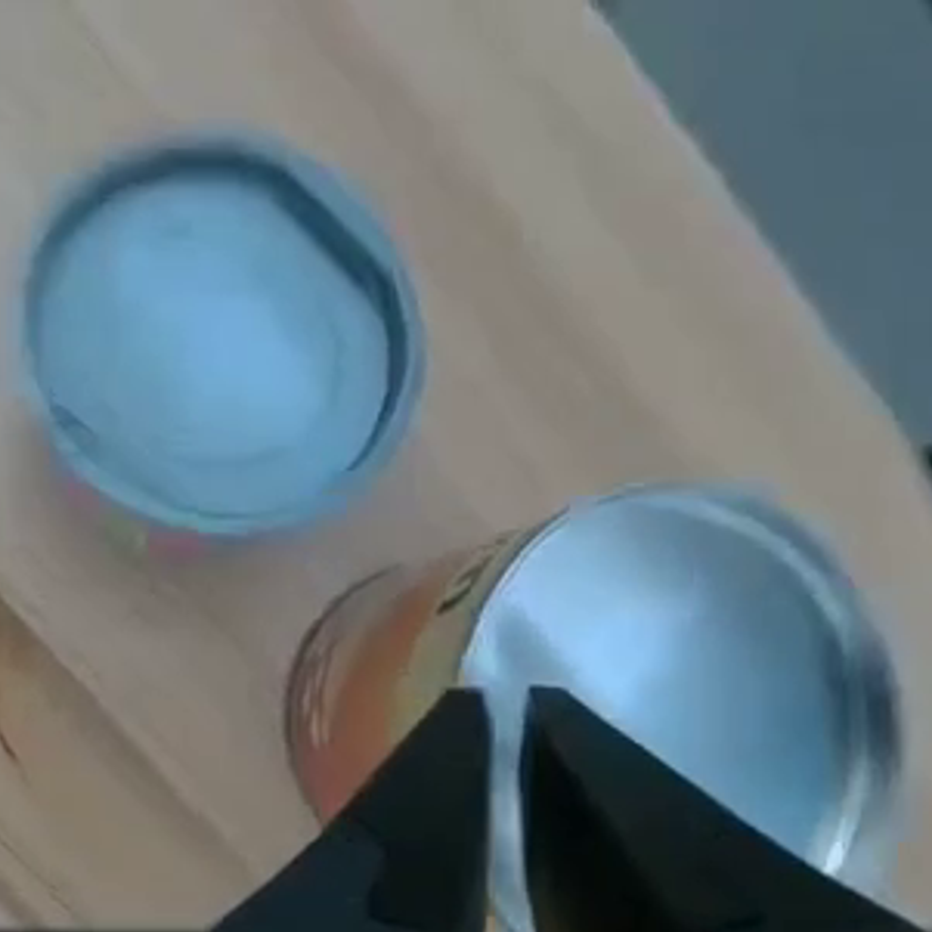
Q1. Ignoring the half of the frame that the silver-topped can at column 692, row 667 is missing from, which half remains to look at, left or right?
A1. Right.

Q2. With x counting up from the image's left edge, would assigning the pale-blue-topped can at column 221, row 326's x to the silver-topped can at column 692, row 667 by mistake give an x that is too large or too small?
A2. Too small.

